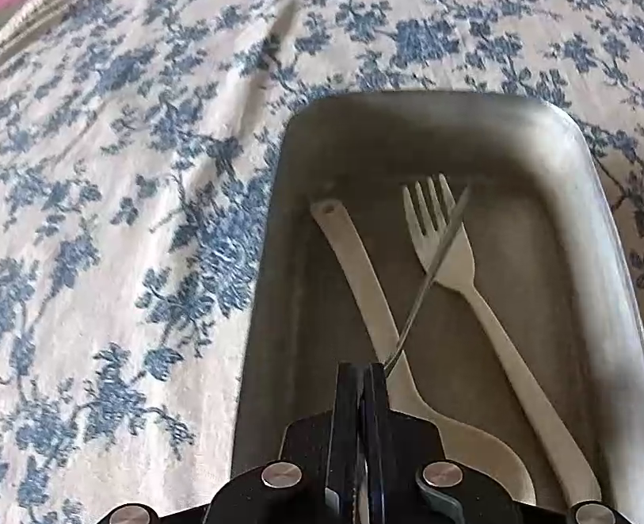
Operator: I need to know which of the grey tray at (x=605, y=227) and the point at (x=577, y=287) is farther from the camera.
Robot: The point at (x=577, y=287) is deeper.
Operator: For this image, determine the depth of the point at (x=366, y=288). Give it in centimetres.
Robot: 20.2 centimetres, roughly.
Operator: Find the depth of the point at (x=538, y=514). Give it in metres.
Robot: It's about 0.070 metres away.
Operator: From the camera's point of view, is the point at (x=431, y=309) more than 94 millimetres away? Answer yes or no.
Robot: Yes.
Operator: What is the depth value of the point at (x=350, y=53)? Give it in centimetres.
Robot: I'd say 31.1 centimetres.
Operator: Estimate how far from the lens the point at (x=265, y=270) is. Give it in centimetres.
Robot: About 15.9 centimetres.
